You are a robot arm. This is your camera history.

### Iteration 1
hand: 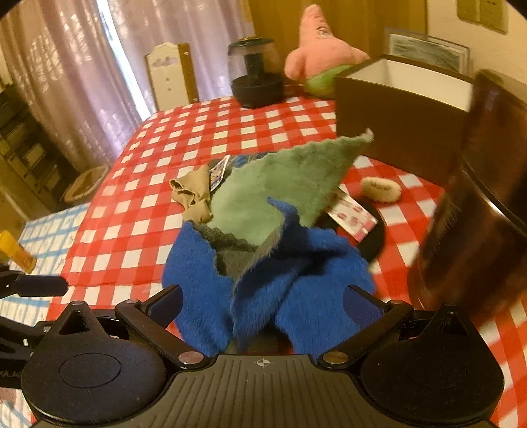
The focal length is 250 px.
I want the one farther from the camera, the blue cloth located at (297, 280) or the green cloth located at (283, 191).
the green cloth

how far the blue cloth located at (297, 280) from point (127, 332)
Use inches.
about 5.9 inches

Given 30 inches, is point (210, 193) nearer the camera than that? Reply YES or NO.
YES

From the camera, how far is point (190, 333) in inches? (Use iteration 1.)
about 7.3 inches

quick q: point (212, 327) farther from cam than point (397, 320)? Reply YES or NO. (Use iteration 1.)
YES


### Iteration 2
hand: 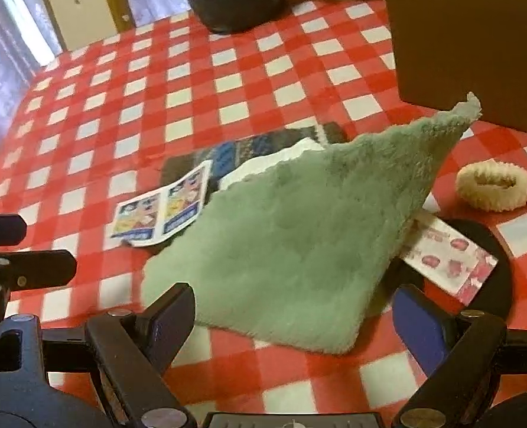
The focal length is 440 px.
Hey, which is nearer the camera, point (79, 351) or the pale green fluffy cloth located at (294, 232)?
point (79, 351)

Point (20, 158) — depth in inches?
about 18.0 inches

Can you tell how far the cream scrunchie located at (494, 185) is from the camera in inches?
about 10.2 inches

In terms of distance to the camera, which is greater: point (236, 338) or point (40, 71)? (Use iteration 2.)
point (40, 71)


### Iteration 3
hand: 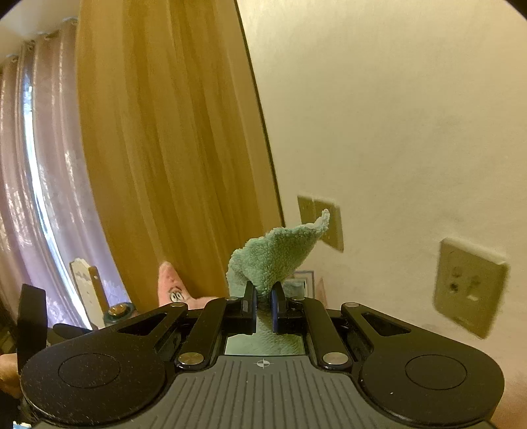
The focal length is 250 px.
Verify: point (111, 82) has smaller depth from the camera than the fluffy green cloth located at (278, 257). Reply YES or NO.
NO

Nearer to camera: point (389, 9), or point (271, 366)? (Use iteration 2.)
point (271, 366)


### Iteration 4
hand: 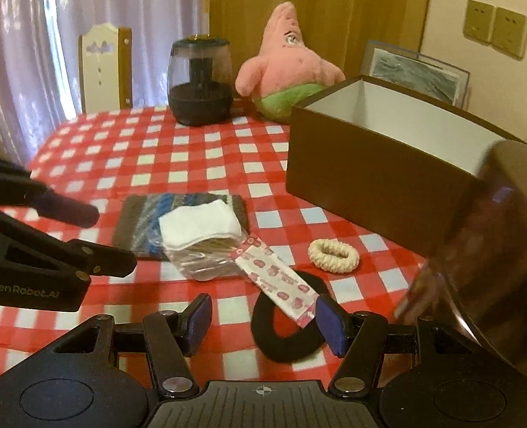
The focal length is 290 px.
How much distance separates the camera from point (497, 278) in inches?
about 3.1 inches


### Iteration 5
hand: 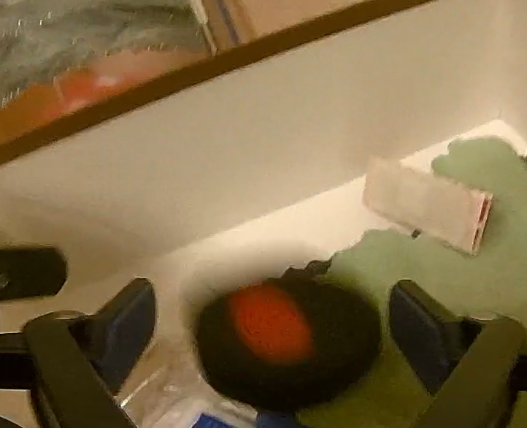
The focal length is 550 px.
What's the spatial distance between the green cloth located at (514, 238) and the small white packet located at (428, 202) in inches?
about 2.0 inches

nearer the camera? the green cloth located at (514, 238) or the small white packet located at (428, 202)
the green cloth

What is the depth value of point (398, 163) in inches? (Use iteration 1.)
about 11.1 inches

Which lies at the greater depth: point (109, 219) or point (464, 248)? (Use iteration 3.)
point (109, 219)

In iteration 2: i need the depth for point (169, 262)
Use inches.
about 10.8 inches

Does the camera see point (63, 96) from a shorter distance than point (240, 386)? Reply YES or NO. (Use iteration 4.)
NO

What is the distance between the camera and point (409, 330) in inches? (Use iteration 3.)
about 2.7 inches

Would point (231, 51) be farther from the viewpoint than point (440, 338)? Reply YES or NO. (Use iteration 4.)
YES

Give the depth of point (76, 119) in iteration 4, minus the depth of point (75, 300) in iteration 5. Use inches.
8.6 inches

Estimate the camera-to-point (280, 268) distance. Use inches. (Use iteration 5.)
about 12.0 inches

